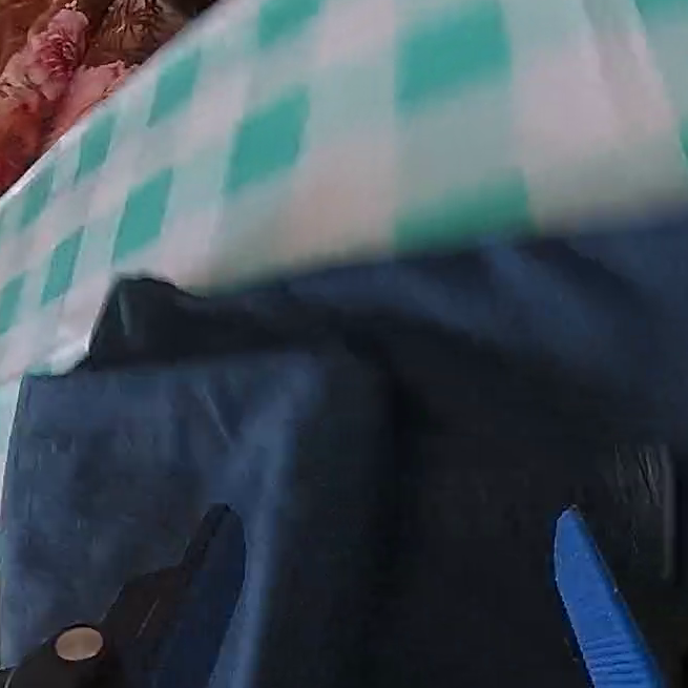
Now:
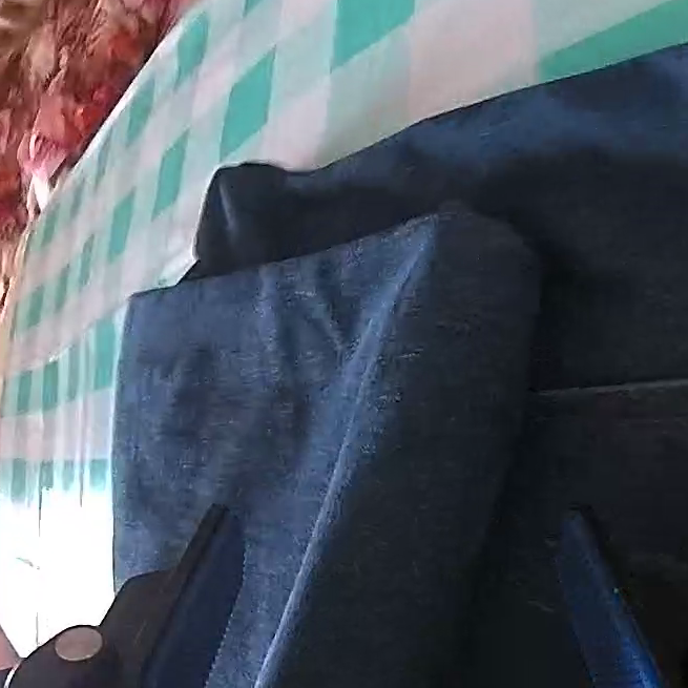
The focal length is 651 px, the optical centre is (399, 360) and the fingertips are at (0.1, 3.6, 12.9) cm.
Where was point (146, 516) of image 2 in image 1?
[40, 573]
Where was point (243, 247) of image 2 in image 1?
[134, 348]
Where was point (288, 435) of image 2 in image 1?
[179, 512]
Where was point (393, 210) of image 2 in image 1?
[262, 334]
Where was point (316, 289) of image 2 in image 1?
[207, 393]
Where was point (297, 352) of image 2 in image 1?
[189, 443]
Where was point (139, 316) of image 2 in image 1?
[36, 395]
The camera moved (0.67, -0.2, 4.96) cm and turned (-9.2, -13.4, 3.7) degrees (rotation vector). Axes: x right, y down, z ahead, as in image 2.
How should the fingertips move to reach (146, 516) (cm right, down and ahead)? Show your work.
Match in image 1: (40, 573)
Lens distortion: too large to triangulate
Depth ≈ 24.1 cm
Right of the camera ≈ -10.1 cm
Down from the camera ≈ 6.2 cm
Offset = (right, down, depth) - fingertips = (-10.1, 6.2, 24.1) - (0.1, 3.6, 12.9) = (-10.2, 2.6, 11.2) cm
Between the fingers? no
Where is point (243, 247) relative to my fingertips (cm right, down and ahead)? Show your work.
Match in image 1: (134, 348)
Lens distortion: too large to triangulate
Depth ≈ 24.5 cm
Right of the camera ≈ -6.1 cm
Down from the camera ≈ -4.4 cm
Offset = (right, down, depth) - fingertips = (-6.1, -4.4, 24.5) - (0.1, 3.6, 12.9) = (-6.2, -8.0, 11.6) cm
Between the fingers? no
